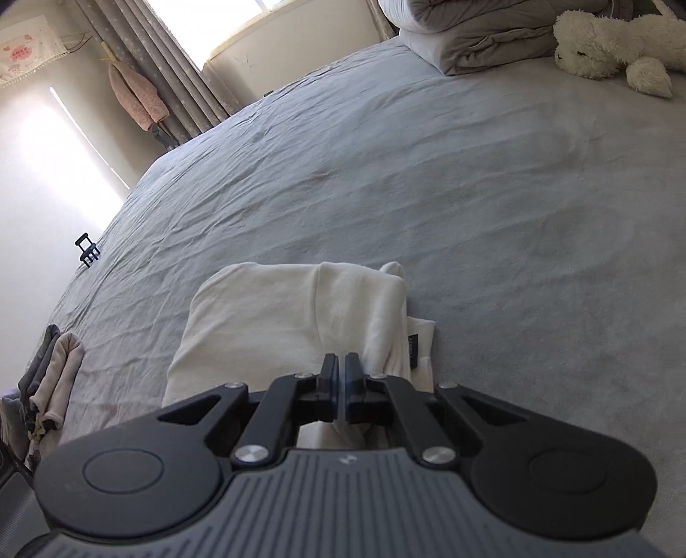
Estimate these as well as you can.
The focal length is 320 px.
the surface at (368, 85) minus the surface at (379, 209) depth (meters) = 0.334
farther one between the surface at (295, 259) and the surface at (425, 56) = surface at (425, 56)
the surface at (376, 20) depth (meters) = 1.625
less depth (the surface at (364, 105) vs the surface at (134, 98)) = surface at (364, 105)
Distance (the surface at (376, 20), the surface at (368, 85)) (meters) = 1.680
